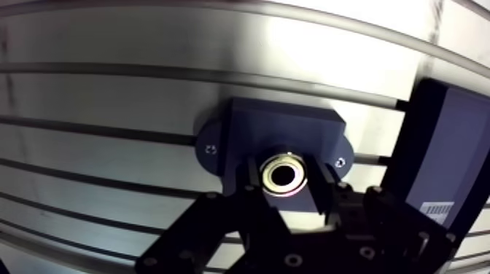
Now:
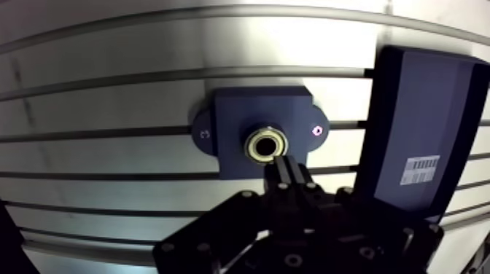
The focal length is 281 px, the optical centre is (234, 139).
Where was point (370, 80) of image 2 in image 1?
[403, 113]
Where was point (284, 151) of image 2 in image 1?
[303, 183]
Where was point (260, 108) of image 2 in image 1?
[283, 128]
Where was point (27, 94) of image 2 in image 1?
[12, 70]
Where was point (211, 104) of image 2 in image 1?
[225, 115]
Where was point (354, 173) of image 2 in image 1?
hidden
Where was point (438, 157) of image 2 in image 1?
[452, 203]
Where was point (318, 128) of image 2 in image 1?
[340, 160]
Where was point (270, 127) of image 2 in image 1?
[291, 154]
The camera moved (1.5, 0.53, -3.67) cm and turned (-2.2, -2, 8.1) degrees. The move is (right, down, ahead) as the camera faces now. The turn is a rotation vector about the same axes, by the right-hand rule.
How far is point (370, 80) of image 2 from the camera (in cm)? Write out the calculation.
Match in image 1: (403, 113)
Lens distortion: too large to triangulate
Depth ≈ 22.2 cm
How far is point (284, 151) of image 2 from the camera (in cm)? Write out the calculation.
Match in image 1: (303, 183)
Lens distortion: small
With the camera's turn undone = (303, 183) rotated by (2.2, 2, -8.1) degrees = (318, 162)
Disparity in x = 318 - 284 = 34 px
Pixels from centre = 318 - 234 = 84 px
Depth = (focal length × move right - pixels from centre × move ahead) / disparity = (281 × 1.5 - 84 × (-3.67)) / 34 = (421.5 - (-308.28)) / 34 = 729.78 / 34 = 21.5 cm
